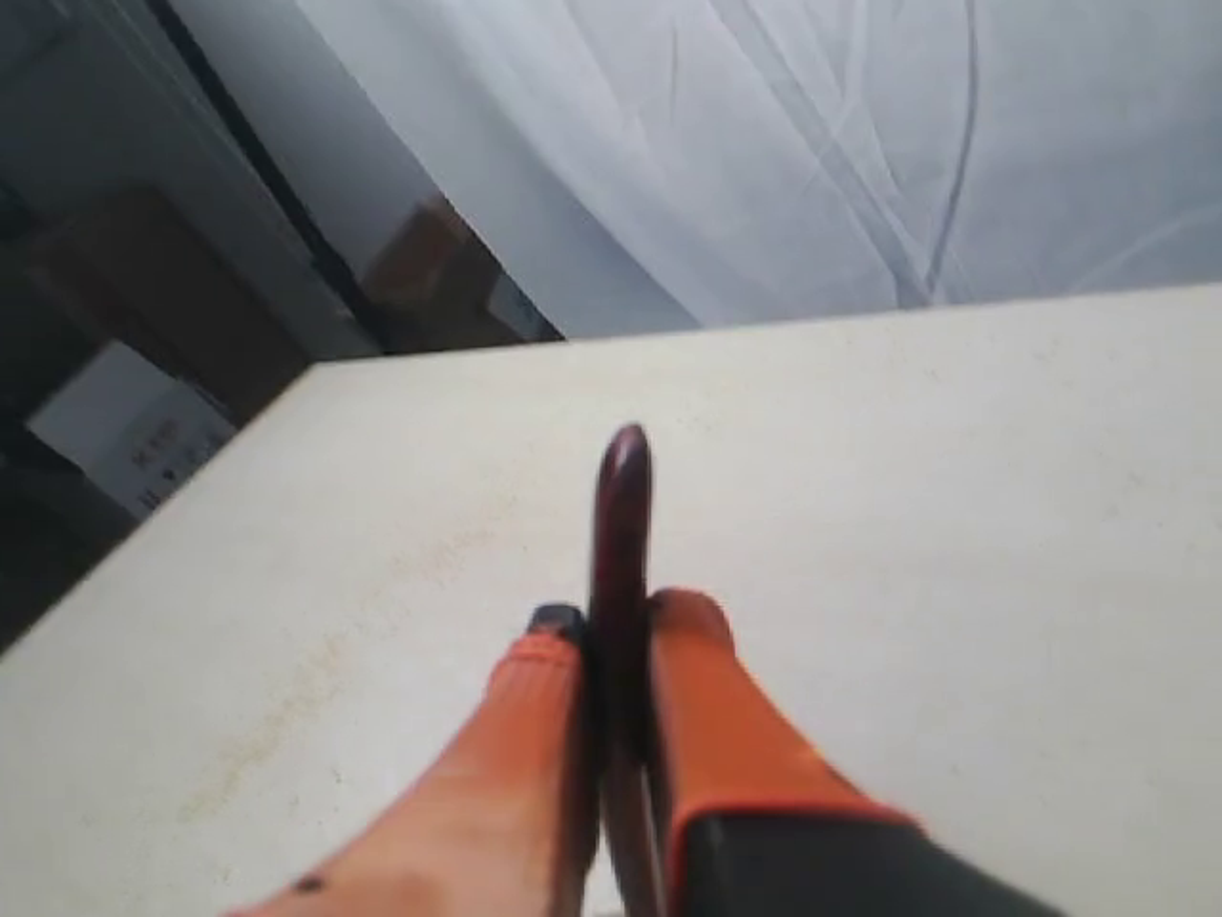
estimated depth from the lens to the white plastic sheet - 70.1 cm
